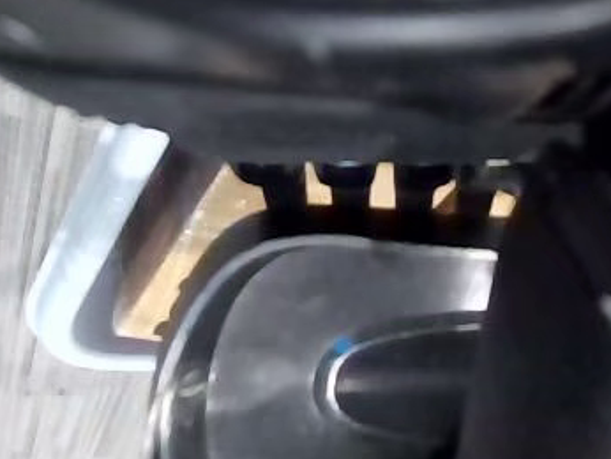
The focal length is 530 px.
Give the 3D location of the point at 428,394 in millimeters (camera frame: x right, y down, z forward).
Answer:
(22, 30, 92)

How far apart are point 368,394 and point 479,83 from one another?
6.4 centimetres

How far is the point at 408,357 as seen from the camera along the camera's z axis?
91 mm

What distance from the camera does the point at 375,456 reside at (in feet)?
0.311

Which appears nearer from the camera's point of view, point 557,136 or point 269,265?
point 557,136

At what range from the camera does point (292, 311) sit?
3.61 inches

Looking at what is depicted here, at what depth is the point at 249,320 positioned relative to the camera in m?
0.092

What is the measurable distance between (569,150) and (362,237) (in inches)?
1.81

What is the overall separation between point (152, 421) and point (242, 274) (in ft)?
0.087

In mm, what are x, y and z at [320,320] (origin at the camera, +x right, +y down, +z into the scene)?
(3, 16, 92)

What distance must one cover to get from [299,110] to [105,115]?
0.077 feet

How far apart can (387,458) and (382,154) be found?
0.203ft

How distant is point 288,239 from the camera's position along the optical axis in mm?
88

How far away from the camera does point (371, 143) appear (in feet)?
0.187

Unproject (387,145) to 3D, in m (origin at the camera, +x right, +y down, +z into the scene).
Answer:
(0.009, -0.009, 0.057)

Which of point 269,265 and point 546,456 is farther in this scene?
point 269,265

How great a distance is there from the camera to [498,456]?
5.2 centimetres

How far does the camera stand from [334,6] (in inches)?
1.92

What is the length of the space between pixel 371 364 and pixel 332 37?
0.061 meters

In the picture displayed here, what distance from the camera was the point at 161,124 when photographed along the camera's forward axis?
0.202 ft

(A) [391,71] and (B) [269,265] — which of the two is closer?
(A) [391,71]
